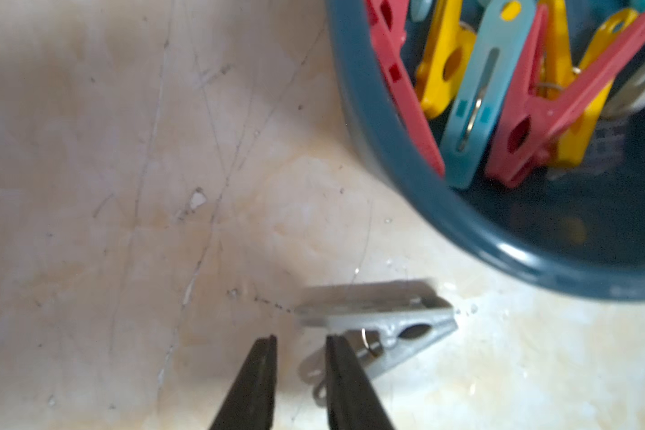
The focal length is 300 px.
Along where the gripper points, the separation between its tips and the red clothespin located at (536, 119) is 3.3 cm.
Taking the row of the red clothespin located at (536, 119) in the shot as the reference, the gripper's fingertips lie below it.
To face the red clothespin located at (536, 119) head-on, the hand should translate 7.6 cm right and 6.1 cm up.
